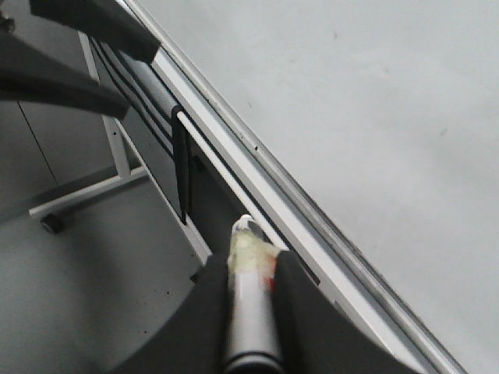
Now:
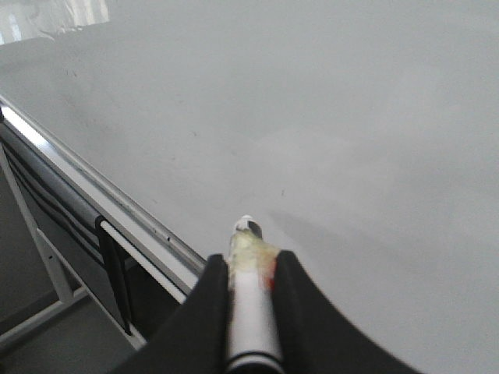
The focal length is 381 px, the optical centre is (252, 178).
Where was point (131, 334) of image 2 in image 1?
[186, 224]
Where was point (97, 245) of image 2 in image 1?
[170, 134]
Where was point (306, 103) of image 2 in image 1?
out of view
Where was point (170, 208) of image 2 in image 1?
[268, 116]
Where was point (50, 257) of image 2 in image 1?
[114, 133]
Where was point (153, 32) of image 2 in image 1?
out of view
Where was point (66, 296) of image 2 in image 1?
[124, 172]
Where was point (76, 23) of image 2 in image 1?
out of view
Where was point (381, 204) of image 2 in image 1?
out of view
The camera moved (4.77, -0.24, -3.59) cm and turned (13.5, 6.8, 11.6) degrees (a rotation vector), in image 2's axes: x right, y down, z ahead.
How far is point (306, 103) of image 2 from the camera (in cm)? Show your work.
Match in image 1: out of view, so can't triangulate
Depth ≈ 18.6 cm
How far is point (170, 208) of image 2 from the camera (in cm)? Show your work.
Match in image 1: (268, 116)
Lens distortion: small
Without the rotation = (268, 116) rotated by (-13.5, -6.8, -11.6) degrees = (219, 208)
Disparity in x = 219 − 170 = 49 px
Pixels from centre = 219 − 252 = -33 px
Depth = (focal length × move right − pixels from centre × move ahead) ÷ disparity = (381 × 4.77 − (-33) × (-3.59)) ÷ 49 = (1817.37 − 118.47) ÷ 49 = 1698.9 ÷ 49 = 34.7 cm
